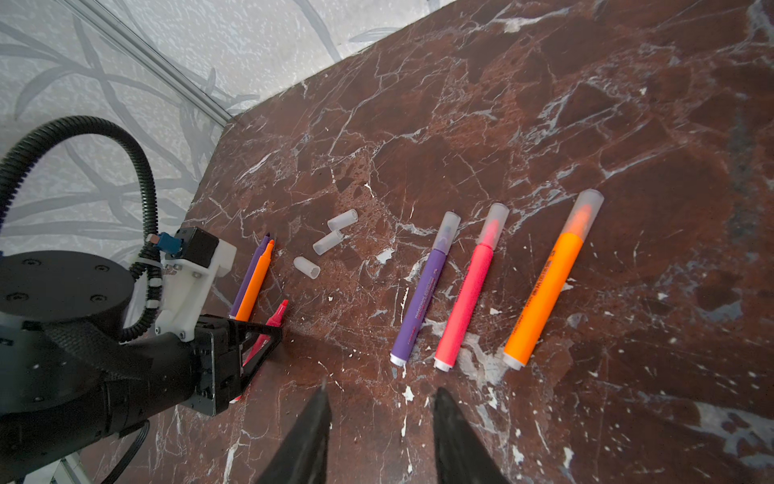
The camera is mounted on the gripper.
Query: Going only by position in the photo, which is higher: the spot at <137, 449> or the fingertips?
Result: the fingertips
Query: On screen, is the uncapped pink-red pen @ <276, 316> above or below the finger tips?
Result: above
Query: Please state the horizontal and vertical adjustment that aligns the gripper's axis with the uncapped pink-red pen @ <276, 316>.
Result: left by 12.0 centimeters and down by 13.6 centimeters
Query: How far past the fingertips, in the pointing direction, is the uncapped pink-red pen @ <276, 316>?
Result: around 20.1 centimeters
